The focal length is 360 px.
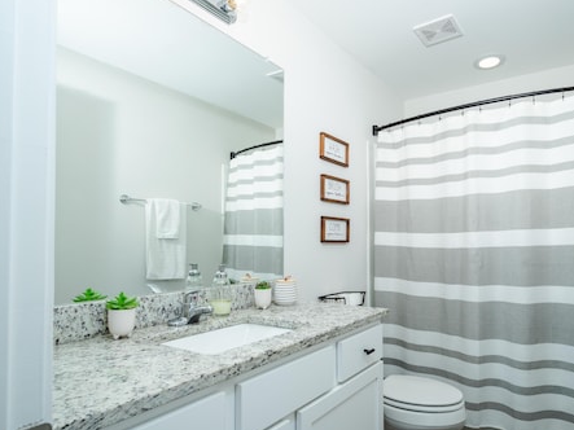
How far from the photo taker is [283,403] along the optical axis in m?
1.00

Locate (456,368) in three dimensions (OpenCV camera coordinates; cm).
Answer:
(104, 94, 202)

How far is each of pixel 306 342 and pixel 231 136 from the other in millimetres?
980

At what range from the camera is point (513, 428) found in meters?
1.81

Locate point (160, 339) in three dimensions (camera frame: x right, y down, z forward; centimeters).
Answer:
(-38, 39, 115)

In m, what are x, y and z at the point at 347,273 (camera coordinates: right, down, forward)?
(0.40, 0.38, 2.23)

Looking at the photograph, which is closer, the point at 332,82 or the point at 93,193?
the point at 93,193

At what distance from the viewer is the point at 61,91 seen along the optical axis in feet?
3.82

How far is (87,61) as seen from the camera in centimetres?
124

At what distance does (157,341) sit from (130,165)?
23.6 inches

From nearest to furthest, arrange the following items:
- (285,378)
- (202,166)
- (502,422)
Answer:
(285,378) → (202,166) → (502,422)

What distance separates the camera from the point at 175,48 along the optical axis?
1455mm

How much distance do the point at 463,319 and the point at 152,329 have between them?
1717mm

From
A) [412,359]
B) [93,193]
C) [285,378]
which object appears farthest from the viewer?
[412,359]

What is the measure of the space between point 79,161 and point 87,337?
1.77 feet

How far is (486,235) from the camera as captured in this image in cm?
198

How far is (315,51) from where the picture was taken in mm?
2024

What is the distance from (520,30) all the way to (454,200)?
39.8 inches

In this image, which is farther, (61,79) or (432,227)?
(432,227)

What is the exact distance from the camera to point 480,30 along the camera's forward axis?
1911mm

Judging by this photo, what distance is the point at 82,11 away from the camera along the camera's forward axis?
123 cm

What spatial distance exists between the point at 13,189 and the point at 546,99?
2.56 metres

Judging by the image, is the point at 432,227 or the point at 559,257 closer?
the point at 559,257
